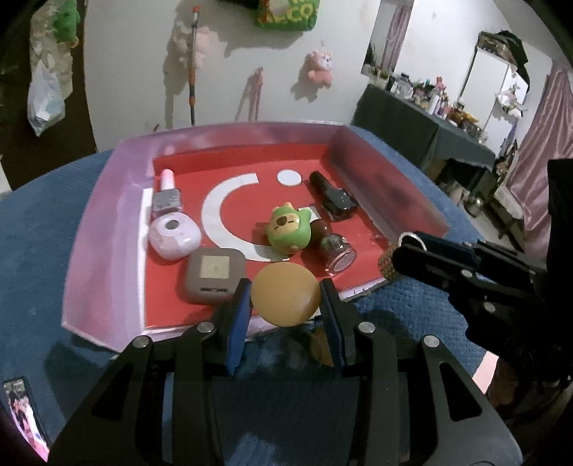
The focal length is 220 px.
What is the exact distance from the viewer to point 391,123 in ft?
3.766

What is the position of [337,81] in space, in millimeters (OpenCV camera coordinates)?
(348, -964, 1186)

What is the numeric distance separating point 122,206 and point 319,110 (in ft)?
4.739

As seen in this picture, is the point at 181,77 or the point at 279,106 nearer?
the point at 181,77

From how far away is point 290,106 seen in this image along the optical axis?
126.4 cm

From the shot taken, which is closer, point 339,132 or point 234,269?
point 234,269

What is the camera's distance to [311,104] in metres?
1.284

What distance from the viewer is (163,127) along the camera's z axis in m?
1.089

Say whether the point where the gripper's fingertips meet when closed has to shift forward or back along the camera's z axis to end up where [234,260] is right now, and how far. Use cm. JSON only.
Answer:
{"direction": "forward", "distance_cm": 4.0}

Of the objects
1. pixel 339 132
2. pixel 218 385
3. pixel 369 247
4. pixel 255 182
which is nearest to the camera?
pixel 218 385

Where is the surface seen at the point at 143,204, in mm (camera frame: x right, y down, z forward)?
(-166, -30, 221)

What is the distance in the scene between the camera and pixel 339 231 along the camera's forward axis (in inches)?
9.37

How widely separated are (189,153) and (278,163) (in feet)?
0.401

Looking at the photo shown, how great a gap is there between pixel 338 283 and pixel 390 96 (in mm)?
1403

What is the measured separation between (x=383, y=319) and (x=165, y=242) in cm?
20.3

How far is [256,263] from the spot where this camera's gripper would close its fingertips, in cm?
7.0

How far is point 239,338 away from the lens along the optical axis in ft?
0.264

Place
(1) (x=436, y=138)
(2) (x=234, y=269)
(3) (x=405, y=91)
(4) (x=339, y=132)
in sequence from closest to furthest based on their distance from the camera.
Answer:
1. (2) (x=234, y=269)
2. (4) (x=339, y=132)
3. (1) (x=436, y=138)
4. (3) (x=405, y=91)

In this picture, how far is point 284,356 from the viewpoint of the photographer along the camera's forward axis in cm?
14.6

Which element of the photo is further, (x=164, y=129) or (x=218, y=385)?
(x=164, y=129)

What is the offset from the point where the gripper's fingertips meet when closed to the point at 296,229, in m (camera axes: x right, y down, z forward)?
(0.011, -0.035, 0.057)

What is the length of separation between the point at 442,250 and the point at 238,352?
5.51 inches

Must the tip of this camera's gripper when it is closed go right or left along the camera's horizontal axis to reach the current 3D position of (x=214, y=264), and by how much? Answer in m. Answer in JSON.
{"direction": "left", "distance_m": 0.054}

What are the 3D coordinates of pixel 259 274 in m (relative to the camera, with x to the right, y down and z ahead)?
(-0.013, 0.024, 0.116)

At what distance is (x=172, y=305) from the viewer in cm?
15.3

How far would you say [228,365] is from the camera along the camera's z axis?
65 mm

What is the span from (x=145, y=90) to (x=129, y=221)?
46.57 inches
